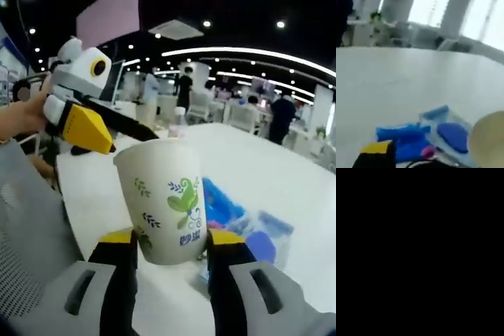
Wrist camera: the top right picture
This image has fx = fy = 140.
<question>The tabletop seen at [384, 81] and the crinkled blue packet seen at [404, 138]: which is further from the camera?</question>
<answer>The farther one is the tabletop.</answer>
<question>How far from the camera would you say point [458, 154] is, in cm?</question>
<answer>Estimated at 28.1 centimeters.</answer>
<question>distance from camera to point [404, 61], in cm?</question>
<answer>86.1 centimeters from the camera.</answer>
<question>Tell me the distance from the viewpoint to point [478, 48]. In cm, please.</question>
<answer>That's 247.8 centimeters.</answer>
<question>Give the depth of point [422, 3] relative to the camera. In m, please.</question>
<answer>The depth is 3.822 meters.</answer>
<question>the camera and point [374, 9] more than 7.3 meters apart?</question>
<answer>no</answer>
